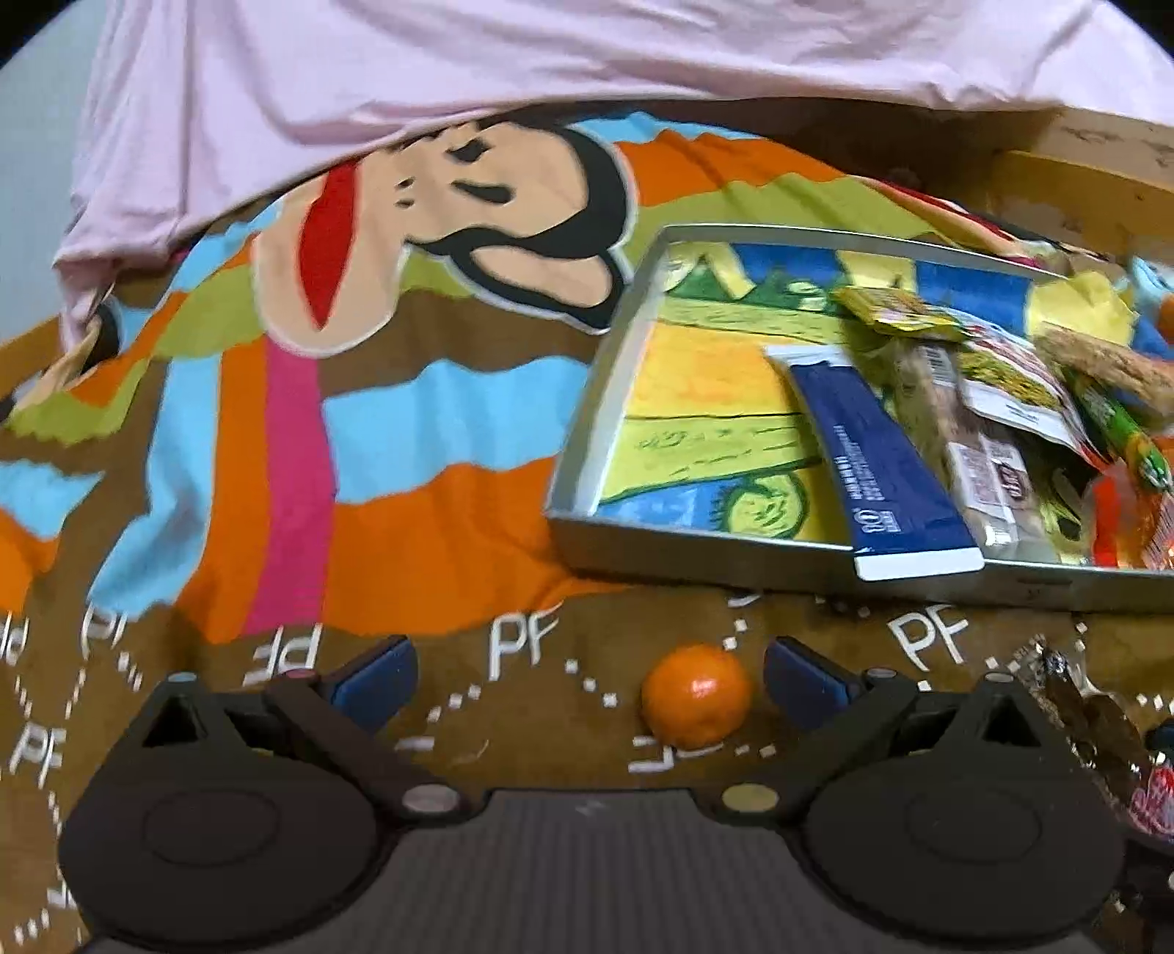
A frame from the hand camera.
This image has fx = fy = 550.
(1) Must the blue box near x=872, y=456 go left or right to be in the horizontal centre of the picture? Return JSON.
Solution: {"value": "left"}
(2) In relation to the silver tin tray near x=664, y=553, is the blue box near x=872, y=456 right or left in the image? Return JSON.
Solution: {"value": "right"}
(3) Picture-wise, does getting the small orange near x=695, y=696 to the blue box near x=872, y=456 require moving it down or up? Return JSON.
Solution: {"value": "up"}
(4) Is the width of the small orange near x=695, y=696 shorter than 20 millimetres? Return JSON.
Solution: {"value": false}
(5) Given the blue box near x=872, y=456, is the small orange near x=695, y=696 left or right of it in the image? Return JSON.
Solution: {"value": "left"}
